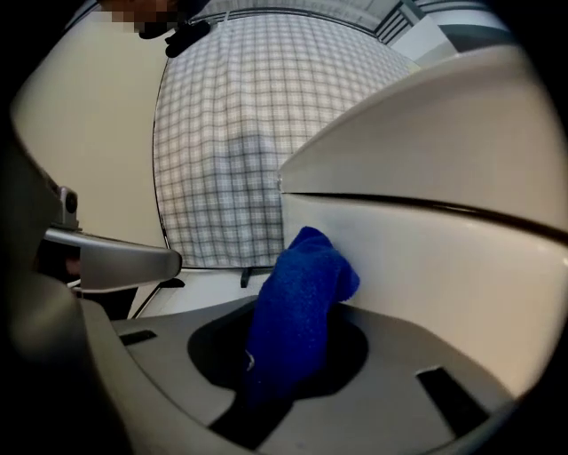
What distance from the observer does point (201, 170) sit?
0.539 metres

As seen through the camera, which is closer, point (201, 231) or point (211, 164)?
point (211, 164)

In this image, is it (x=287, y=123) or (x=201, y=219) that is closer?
(x=287, y=123)

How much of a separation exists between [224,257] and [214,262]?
0.068 meters

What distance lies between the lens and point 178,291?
1.696 ft

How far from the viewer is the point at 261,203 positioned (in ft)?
1.925

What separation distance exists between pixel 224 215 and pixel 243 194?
131 millimetres

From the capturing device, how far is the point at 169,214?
587 millimetres

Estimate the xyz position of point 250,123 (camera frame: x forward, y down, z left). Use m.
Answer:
(0.492, -0.449, 0.141)

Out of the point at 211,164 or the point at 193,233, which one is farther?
the point at 193,233

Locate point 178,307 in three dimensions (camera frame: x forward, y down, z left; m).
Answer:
(0.432, 0.349, 0.444)

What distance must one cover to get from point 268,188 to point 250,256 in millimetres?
327

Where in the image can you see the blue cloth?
[302,302]

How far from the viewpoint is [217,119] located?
1.611 feet

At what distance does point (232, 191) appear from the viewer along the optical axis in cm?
57.5

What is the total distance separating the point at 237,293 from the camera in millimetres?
534

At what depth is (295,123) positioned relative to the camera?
51.6 centimetres

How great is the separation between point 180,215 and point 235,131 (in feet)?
1.627
